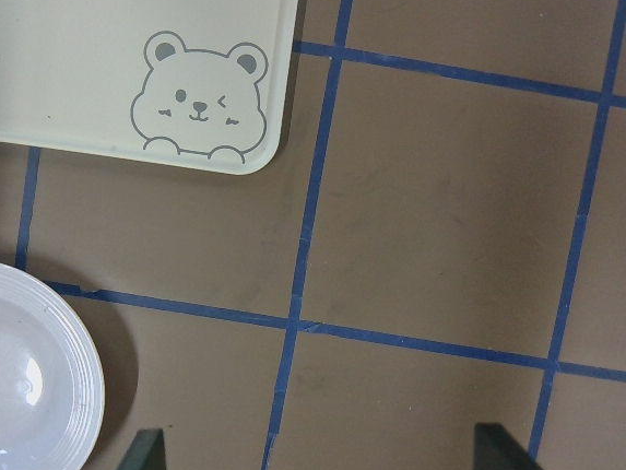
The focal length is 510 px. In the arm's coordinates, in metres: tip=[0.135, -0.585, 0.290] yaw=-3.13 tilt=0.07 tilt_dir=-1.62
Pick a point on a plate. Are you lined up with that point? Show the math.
Plate: at (15, 379)
Going straight down, the gripper lands at: (292, 311)
Error right in the picture ≈ -0.246 m
Error up in the picture ≈ -0.054 m
Picture right, in the arm's axes = (cos(yaw), sin(yaw)) = (cos(-3.13), sin(-3.13)) = (-1.000, -0.012)
Picture up, in the arm's axes = (-sin(yaw), cos(yaw)) = (0.012, -1.000)
Move = error right * picture right + error up * picture up = -0.246 * (-1.000, -0.012) + (-0.054) * (0.012, -1.000) = (0.245, 0.057) m
Goal = tip + move = (0.135, -0.585) + (0.245, 0.057) = (0.380, -0.528) m
Length of the move = sqrt(0.245^2 + 0.057^2) = 0.252 m
Lined up (within 0.02 m)? 0.252 >= 0.02, so no
